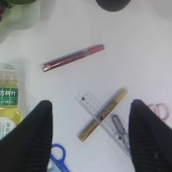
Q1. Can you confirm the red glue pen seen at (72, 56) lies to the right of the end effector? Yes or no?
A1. No.

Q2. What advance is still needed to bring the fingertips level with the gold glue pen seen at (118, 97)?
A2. 309 millimetres.

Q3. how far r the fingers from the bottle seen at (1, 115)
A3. 292 millimetres.

